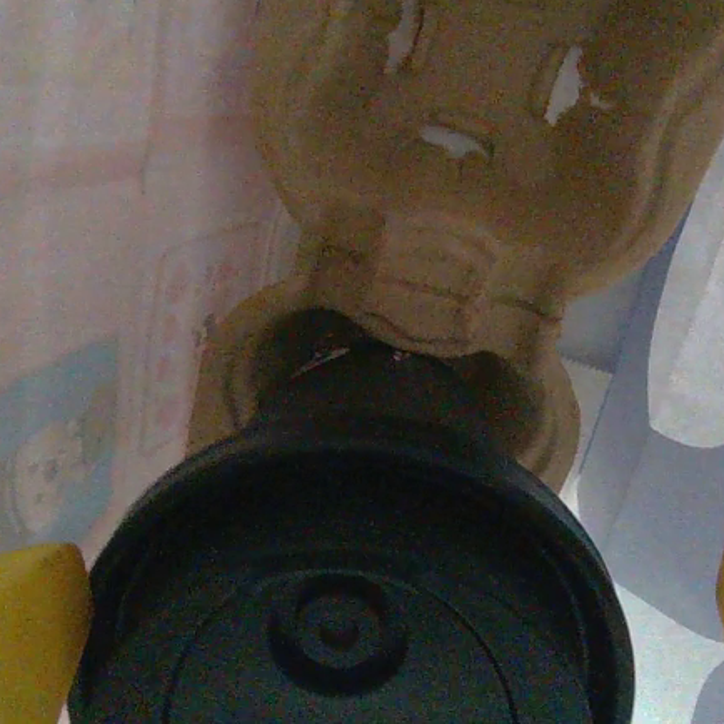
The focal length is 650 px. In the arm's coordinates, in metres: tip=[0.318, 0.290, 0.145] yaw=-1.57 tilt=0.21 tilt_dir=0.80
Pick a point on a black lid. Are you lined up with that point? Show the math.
Black lid: pixel (347, 593)
Where the gripper would land: (405, 571)
Offset right in the picture ~ -0.005 m
Offset up in the picture ~ 0.004 m
Picture right, in the arm's axes = (cos(yaw), sin(yaw)) = (cos(-1.57), sin(-1.57)) = (0.001, -1.000)
Picture up, in the arm's axes = (-sin(yaw), cos(yaw)) = (1.000, 0.001)
Move = offset right * picture right + offset up * picture up = -0.005 * (0.001, -1.000) + 0.004 * (1.000, 0.001) = (0.004, 0.005) m
Goal = tip + move = (0.318, 0.290) + (0.004, 0.005) = (0.322, 0.295) m
Length of the move = sqrt(0.004**2 + 0.005**2) = 0.006 m
Lined up (within 0.02 m)? 0.006 < 0.02, so yes
